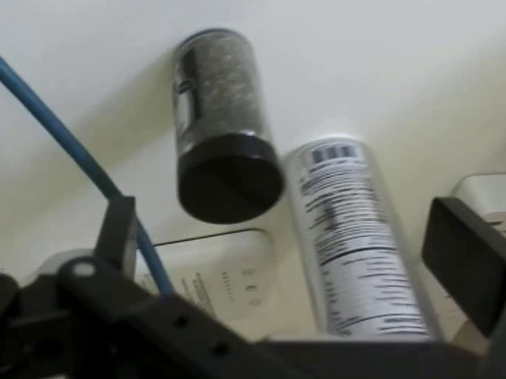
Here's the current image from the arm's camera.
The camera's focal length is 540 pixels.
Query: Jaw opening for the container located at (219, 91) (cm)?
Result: 3.8 cm.
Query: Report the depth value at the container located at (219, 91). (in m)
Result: 0.235 m.
